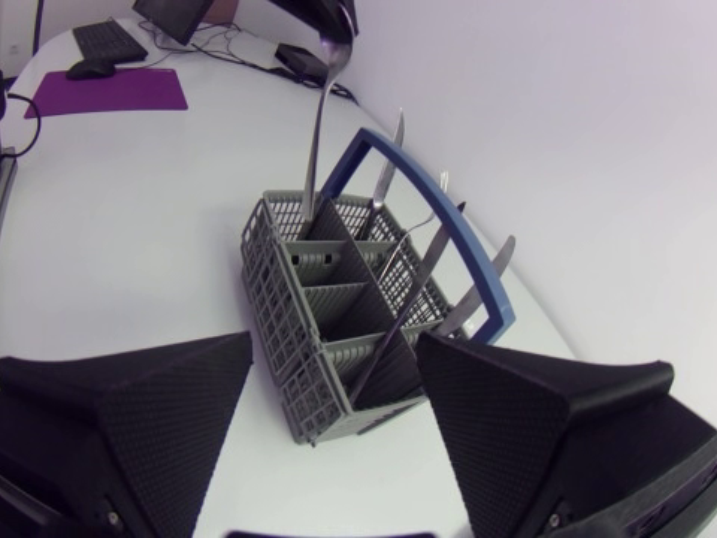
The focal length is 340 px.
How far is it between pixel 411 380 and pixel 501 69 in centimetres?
73.1

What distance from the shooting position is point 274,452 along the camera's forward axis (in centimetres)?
26.8

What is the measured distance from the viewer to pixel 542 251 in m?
0.67

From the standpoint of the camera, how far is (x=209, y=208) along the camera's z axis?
0.42 meters

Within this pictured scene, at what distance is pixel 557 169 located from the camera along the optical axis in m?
0.61

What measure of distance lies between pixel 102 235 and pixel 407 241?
0.35 m

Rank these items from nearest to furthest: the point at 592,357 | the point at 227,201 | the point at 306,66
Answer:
the point at 227,201
the point at 592,357
the point at 306,66

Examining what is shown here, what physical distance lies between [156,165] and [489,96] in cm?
71.3

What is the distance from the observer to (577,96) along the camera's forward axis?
1.742ft

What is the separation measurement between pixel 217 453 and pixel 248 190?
45.5 cm

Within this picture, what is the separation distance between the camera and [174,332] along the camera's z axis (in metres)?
0.29

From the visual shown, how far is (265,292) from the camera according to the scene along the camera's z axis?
291 mm

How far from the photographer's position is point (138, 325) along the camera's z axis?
279mm

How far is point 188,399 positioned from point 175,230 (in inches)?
14.43

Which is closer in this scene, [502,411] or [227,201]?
[502,411]

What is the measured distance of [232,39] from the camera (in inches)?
40.18

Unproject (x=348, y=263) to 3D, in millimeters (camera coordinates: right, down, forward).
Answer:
(-9, -5, 324)

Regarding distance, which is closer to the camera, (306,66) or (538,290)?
(538,290)

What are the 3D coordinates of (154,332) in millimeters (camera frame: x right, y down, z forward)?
(-197, 64, 284)

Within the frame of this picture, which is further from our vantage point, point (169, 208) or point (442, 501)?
point (169, 208)

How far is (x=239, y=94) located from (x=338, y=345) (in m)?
0.71

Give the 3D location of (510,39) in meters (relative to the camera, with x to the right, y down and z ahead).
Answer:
(0.364, -0.524, 0.600)

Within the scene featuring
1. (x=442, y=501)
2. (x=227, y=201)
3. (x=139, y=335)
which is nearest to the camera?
(x=139, y=335)
